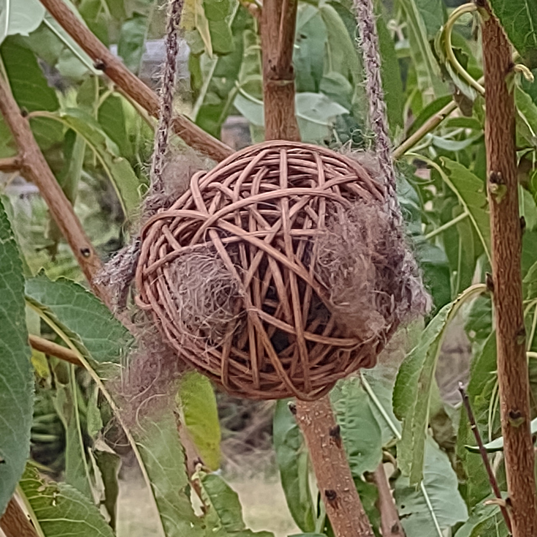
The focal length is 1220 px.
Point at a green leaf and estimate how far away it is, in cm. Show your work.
Position in the image: (422, 387)
Opposite edges: (402, 471), (468, 288)
Span in pixels = √((468 - 402)² + (471 - 288)²) = 195 px
Actual span ≈ 7.9 cm
Depth = focal length × actual span / span in pixels = 1220 × 7.9 / 195 = 49.4 cm
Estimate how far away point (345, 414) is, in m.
0.628
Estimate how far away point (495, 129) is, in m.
0.424
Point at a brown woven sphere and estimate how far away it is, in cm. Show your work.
Position in the image: (262, 272)
Opposite edges: (252, 396), (273, 140)
Span in pixels = √((273 - 252)² + (396 - 140)²) = 257 px
Actual span ≈ 8.3 cm
Depth = focal length × actual span / span in pixels = 1220 × 8.3 / 257 = 39.4 cm
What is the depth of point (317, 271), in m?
0.386
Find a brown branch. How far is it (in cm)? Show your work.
Position in the image: (483, 453)
Opposite edges: (460, 382), (510, 531)
Span in pixels = √((510 - 460)² + (531 - 382)²) = 157 px
Actual span ≈ 5.7 cm
Depth = focal length × actual span / span in pixels = 1220 × 5.7 / 157 = 44.3 cm
